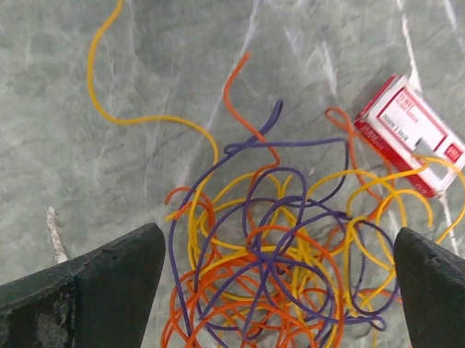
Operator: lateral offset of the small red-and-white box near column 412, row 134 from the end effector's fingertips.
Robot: 3.0 inches to the right or so.
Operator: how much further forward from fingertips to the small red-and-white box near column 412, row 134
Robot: Approx. 3.6 inches.
